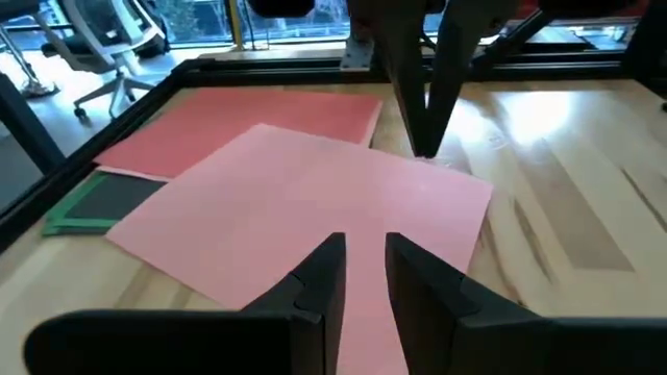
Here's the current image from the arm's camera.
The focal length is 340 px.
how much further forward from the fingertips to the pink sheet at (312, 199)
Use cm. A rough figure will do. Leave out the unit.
22

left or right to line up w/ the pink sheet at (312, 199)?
left

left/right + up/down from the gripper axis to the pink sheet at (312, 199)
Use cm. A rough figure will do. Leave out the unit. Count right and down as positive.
-4, 7

